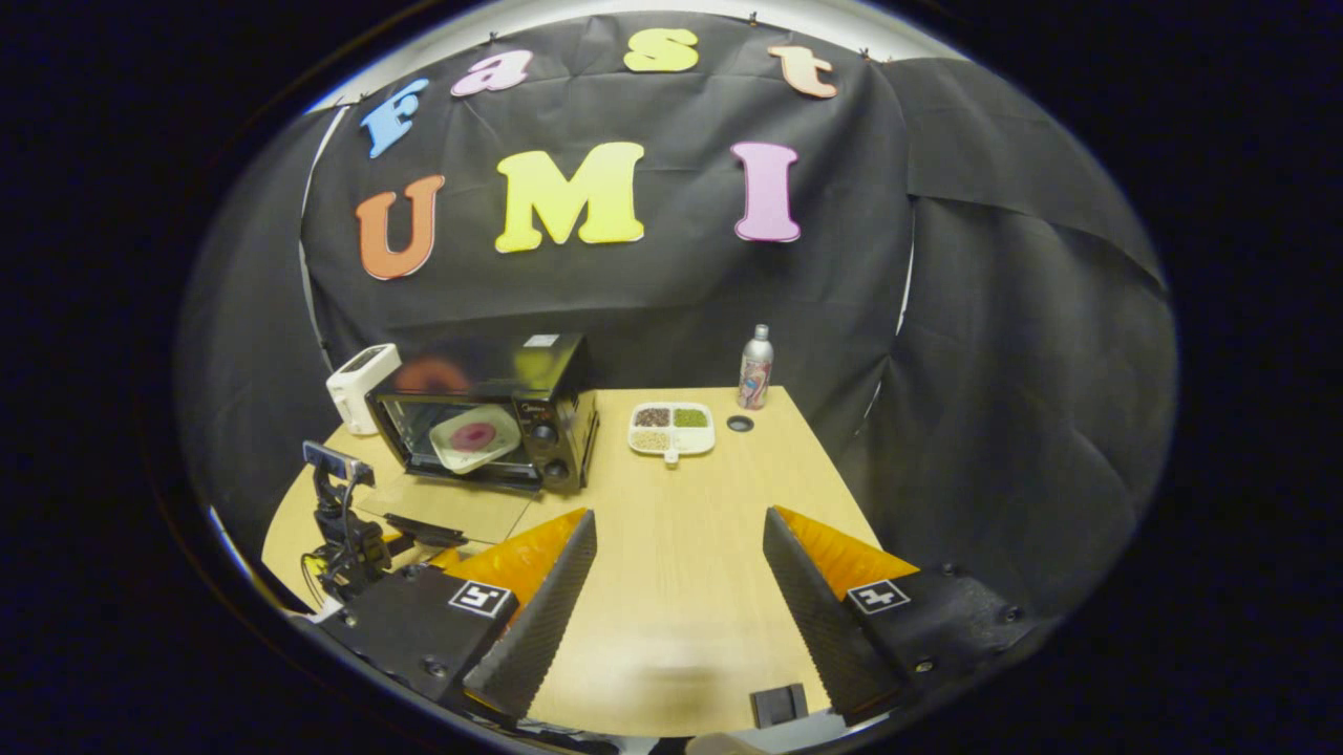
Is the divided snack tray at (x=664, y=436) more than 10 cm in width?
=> Yes.
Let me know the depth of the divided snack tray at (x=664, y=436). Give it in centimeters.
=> 59.2 cm.
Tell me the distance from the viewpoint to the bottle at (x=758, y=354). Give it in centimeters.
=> 64.0 cm.
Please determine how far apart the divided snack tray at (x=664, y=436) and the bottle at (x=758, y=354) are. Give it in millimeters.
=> 253 mm.
